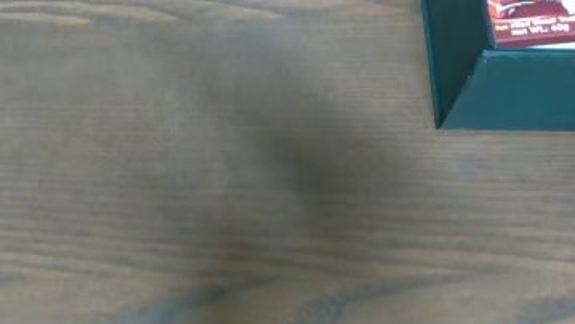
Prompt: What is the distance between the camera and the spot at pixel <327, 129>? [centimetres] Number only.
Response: 32.8

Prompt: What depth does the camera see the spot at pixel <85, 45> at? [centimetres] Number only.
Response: 35.2

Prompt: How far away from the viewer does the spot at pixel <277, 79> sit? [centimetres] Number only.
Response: 34.2

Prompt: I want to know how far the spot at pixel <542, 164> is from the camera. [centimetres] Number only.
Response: 32.1

